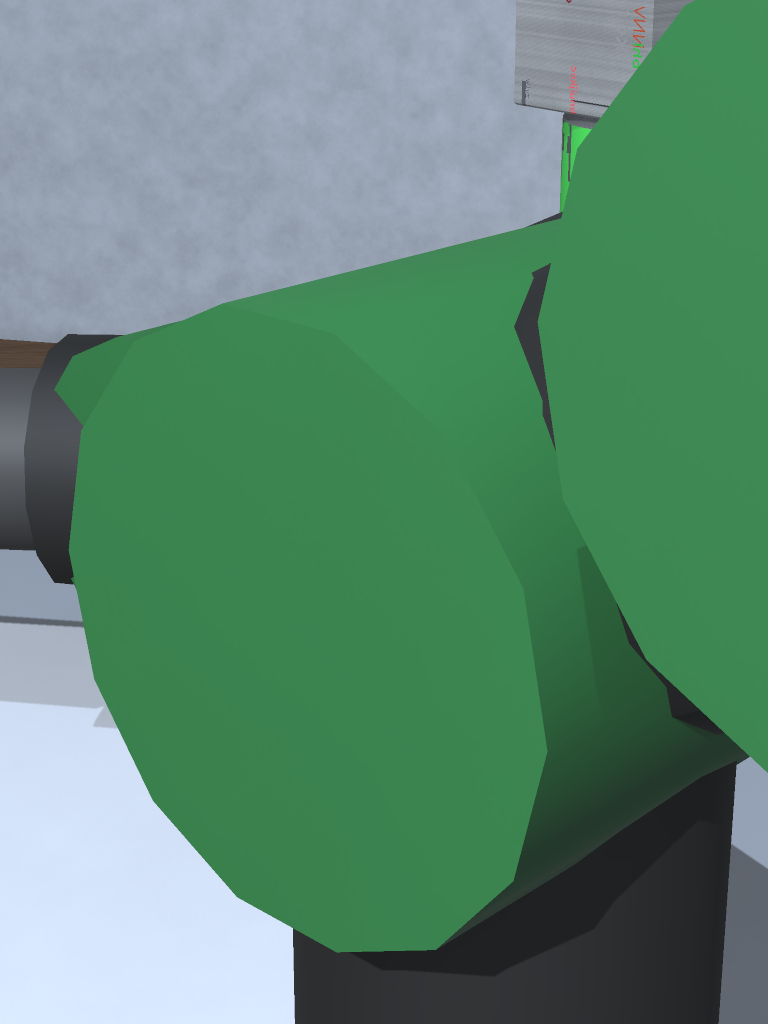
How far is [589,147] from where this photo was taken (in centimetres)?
23.2

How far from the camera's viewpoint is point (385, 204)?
137.39 inches

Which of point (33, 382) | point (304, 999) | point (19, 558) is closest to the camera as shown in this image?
point (304, 999)

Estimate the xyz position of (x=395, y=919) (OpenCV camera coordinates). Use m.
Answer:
(0.002, 0.061, 0.294)

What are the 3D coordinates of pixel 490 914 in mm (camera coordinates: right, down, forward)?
(16, 61, 296)

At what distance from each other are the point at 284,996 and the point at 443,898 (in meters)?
0.233

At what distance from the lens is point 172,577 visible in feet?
1.018

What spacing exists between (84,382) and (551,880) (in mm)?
295

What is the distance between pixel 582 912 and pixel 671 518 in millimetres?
100

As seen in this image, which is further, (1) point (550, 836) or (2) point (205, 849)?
(2) point (205, 849)

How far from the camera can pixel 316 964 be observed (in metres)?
0.342

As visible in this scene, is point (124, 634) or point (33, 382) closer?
point (124, 634)

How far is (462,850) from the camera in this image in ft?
0.918

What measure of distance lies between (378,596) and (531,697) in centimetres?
2.9

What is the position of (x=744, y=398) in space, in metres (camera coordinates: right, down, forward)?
(0.041, -0.013, 0.226)

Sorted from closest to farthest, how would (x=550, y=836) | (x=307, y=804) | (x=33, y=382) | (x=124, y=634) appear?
(x=550, y=836), (x=307, y=804), (x=124, y=634), (x=33, y=382)

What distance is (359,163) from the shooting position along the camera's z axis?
3476 mm

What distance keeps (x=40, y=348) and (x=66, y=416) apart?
3.203m

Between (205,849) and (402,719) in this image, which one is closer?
(402,719)

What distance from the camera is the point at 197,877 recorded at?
560mm

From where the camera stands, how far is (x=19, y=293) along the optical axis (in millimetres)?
3735

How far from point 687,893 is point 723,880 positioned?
1.7cm

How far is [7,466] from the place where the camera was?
587 millimetres
